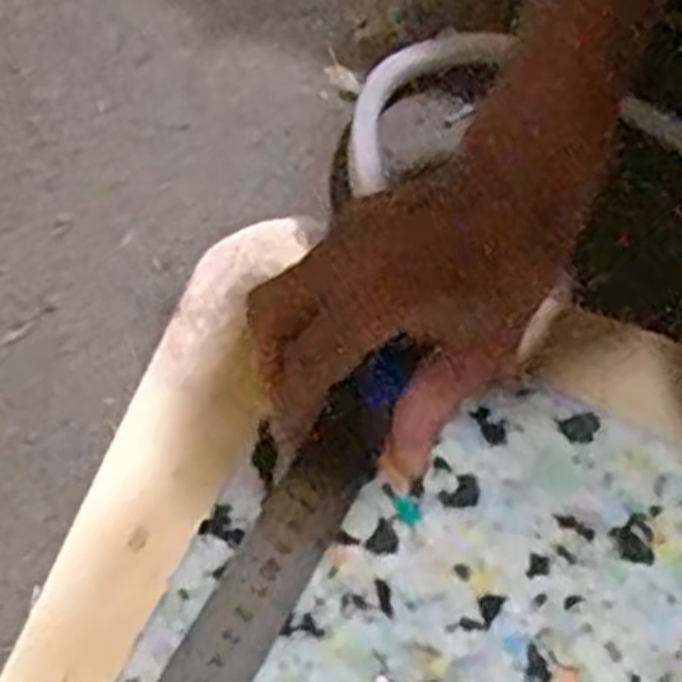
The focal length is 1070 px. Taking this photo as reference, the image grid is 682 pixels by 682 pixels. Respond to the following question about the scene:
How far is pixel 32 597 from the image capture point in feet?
1.462

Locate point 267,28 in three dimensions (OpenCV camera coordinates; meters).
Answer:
(-0.045, -0.188, 0.639)

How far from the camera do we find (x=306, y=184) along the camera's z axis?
583 millimetres

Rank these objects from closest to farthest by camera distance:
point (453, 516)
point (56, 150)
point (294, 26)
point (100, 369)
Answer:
point (453, 516) < point (100, 369) < point (56, 150) < point (294, 26)

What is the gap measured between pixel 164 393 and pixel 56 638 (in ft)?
0.384

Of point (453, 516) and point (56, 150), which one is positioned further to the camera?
point (56, 150)

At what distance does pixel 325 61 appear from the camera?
63.0cm

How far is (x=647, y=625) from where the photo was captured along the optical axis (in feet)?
1.400

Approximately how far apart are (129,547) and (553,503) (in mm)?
177

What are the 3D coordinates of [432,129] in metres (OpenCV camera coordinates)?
(0.049, -0.118, 0.602)

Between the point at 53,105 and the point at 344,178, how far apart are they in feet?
0.554

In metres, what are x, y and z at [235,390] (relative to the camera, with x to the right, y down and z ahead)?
(-0.049, 0.022, 0.486)

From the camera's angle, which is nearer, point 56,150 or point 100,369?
point 100,369

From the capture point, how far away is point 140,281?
53.6 centimetres

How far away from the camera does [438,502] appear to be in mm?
441

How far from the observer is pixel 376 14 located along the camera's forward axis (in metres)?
0.652

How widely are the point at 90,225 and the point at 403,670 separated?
0.277 meters

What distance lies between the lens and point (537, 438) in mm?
461

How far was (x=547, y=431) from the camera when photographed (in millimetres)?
464

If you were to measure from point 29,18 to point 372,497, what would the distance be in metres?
0.369

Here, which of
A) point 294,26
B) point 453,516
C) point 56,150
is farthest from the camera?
point 294,26

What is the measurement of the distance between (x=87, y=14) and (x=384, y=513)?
36.5 centimetres
